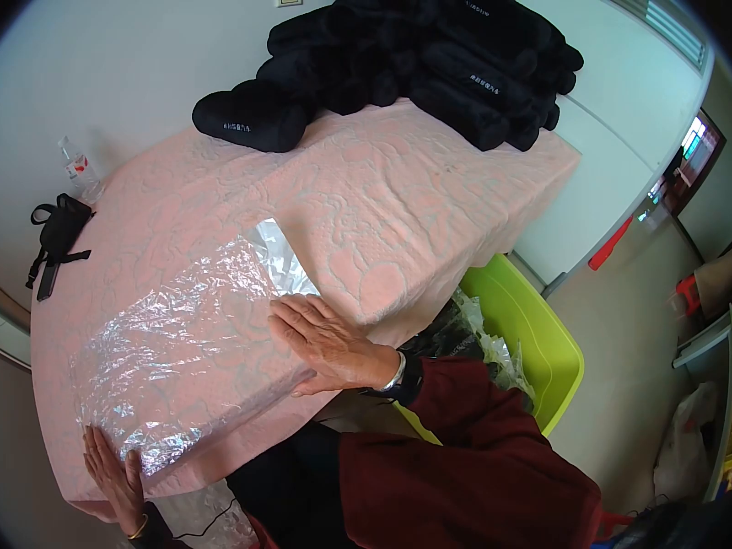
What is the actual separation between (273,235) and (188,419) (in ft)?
0.94

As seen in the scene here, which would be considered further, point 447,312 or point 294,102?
point 447,312

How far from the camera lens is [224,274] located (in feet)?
1.21

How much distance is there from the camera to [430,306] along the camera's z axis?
0.56 metres

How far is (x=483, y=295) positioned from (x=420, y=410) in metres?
0.73

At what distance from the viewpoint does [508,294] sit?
0.87 meters

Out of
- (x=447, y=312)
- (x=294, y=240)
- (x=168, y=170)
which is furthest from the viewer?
(x=447, y=312)

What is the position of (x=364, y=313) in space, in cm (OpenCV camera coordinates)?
(-0.2, 5.4, 38.8)

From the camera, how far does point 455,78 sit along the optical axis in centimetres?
57.7

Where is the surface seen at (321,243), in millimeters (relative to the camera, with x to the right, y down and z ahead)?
(-71, -50, 444)

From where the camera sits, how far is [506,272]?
82.8 centimetres

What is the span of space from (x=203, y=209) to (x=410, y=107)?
64.3cm

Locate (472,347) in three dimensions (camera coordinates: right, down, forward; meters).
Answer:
(0.312, 0.209, 0.759)

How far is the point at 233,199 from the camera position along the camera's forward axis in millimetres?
478

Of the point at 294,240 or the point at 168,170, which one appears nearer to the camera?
the point at 294,240

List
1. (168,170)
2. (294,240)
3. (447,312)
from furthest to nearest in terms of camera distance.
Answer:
(447,312)
(168,170)
(294,240)

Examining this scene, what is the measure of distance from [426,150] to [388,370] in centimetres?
51.5

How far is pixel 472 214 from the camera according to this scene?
0.51 m

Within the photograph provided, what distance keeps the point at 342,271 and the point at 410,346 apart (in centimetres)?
42.0

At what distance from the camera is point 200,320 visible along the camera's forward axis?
1.148ft

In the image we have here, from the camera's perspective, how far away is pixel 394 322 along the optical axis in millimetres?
521

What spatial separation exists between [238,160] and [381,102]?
446 mm
